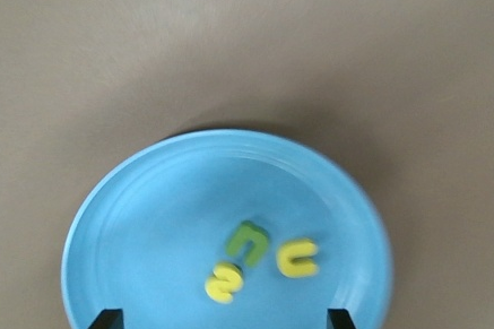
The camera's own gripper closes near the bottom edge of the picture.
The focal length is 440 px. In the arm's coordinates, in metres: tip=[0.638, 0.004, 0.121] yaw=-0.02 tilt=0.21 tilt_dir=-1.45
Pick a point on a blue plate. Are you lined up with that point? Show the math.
Blue plate: at (153, 228)
Going straight down, the gripper lands at: (230, 207)
Error right in the picture ≈ -0.050 m
Error up in the picture ≈ -0.013 m
Picture right, in the arm's axes = (cos(yaw), sin(yaw)) = (cos(-0.02), sin(-0.02)) = (1.000, -0.020)
Picture up, in the arm's axes = (-sin(yaw), cos(yaw)) = (0.020, 1.000)
Move = error right × picture right + error up × picture up = -0.050 × (1.000, -0.020) + (-0.013) × (0.020, 1.000) = (-0.050, -0.012) m
Goal = tip + move = (0.638, 0.004) + (-0.050, -0.012) = (0.588, -0.008) m
Distance to move = √((-0.050)² + (-0.012)²) = 0.051 m
Lined up (within 0.02 m)? 0.051 ≥ 0.02, so no
